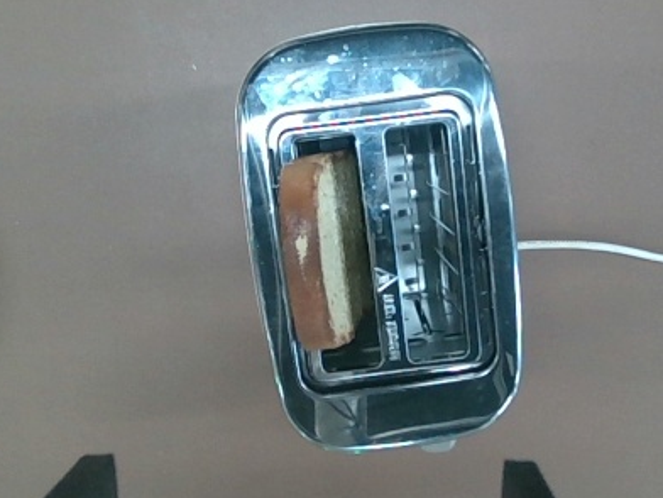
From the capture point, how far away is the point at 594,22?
1.746ft

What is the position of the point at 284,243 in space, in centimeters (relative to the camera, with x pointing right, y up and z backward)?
(-2.3, 0.3, -33.4)

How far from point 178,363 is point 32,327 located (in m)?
0.130

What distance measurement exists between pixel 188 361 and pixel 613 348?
37.8cm

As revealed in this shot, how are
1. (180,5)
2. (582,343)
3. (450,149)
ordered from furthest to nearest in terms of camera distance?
(582,343)
(180,5)
(450,149)

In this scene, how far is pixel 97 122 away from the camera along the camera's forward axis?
555 millimetres

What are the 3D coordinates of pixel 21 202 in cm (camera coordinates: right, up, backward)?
(-26.4, 4.0, -56.7)

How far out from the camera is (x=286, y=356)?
0.391 m

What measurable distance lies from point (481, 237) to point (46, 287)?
1.281 ft

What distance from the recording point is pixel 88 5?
1.771 ft

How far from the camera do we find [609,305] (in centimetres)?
56.9

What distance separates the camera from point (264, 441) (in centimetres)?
59.6

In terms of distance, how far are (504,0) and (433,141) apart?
23.1cm

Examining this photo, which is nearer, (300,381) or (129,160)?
(300,381)

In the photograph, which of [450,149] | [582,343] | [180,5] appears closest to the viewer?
[450,149]

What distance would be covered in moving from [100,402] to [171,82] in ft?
0.945

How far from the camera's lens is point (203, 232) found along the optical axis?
0.567 meters

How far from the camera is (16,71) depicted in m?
0.550

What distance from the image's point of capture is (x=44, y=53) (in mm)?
547

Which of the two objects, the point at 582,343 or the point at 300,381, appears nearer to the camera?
the point at 300,381

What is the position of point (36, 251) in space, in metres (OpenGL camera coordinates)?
(-0.254, -0.002, -0.573)

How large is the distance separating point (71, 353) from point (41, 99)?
0.220 metres
